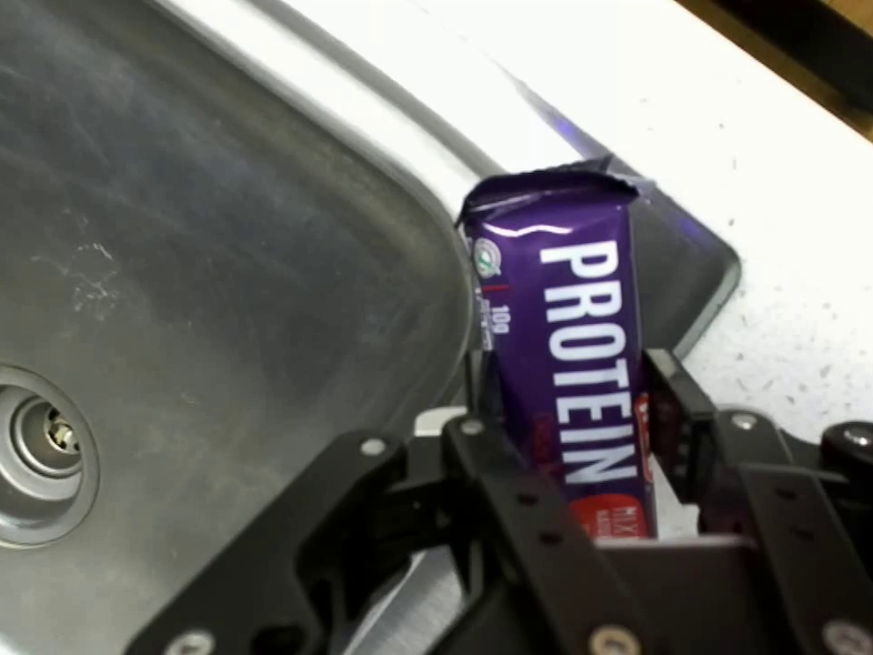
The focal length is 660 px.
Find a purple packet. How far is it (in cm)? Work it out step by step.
Position in the image: (546, 216)
Endpoints: (496, 358), (639, 350)
Span in pixels = √((639 - 496)² + (358 - 350)²) = 143 px
Real span ≈ 3.2 cm
Distance from the camera = focal length · real span / span in pixels = 660 · 3.2 / 143 = 14.8 cm
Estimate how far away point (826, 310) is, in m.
0.190
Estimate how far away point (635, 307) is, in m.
0.147
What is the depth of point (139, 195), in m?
0.344
